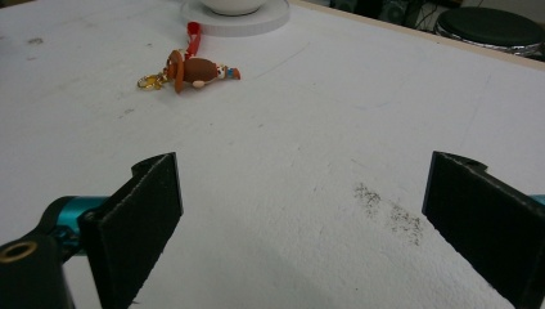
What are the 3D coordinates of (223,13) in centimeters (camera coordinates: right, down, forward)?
(-6.9, -19.8, 39.3)

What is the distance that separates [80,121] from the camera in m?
0.25

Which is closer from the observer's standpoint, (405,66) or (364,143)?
(364,143)

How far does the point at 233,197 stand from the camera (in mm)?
192

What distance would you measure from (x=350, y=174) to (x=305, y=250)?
7.1 centimetres

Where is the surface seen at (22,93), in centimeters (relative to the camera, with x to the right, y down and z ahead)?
(-25.6, -6.2, 28.4)

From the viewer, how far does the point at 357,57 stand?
1.116ft

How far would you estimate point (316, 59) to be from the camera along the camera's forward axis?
33.5 cm

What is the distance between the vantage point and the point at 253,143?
9.06 inches

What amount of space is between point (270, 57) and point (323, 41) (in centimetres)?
8.2

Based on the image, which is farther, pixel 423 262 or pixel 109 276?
pixel 423 262

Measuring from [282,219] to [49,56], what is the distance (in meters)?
0.36

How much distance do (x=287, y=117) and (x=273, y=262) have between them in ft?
0.44

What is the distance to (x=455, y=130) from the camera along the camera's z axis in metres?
0.24

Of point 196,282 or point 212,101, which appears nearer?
point 196,282

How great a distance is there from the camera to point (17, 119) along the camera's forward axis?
0.832 ft

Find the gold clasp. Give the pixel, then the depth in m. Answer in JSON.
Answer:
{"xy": [151, 81], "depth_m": 0.292}

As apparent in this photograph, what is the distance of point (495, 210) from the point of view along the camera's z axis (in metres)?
0.07
